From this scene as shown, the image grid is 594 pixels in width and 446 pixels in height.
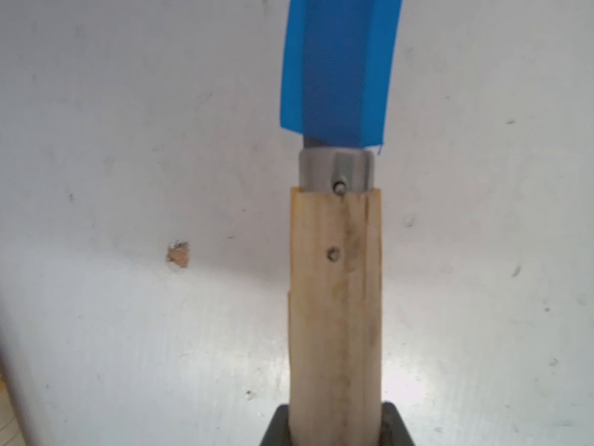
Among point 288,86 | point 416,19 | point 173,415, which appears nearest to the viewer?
point 288,86

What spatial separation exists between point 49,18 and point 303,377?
0.14m

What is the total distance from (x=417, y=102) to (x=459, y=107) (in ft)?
0.06

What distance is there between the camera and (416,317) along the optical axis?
0.14 metres

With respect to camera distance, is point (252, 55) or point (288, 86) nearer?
point (288, 86)

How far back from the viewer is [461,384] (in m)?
0.15

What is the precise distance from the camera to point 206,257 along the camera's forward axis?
0.14 meters

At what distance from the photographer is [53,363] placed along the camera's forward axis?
0.14 m

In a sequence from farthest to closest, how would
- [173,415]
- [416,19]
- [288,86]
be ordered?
[173,415], [416,19], [288,86]

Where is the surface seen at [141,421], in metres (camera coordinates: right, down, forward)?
(-0.069, 0.083, 0.149)

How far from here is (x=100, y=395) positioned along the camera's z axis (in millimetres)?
145

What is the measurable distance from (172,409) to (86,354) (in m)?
0.04

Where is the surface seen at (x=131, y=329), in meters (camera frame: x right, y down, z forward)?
(-0.069, 0.042, 0.140)

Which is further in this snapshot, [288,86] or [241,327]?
[241,327]

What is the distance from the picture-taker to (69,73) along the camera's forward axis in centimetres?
12.3

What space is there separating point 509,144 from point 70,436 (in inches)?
8.71

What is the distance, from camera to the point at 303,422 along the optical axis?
0.07 meters

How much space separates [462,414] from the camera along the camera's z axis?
15.5 cm

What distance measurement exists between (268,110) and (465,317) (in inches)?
4.64

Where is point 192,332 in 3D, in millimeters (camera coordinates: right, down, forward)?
(-44, 44, 142)

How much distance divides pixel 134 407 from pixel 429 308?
0.14m

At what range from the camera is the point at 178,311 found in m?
0.14
